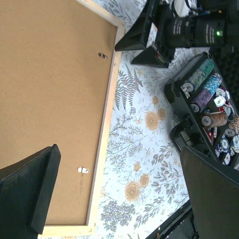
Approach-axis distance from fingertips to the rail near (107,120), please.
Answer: 20.0cm.
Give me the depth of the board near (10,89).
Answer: 33.2cm.
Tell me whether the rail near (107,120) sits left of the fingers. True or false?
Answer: True.
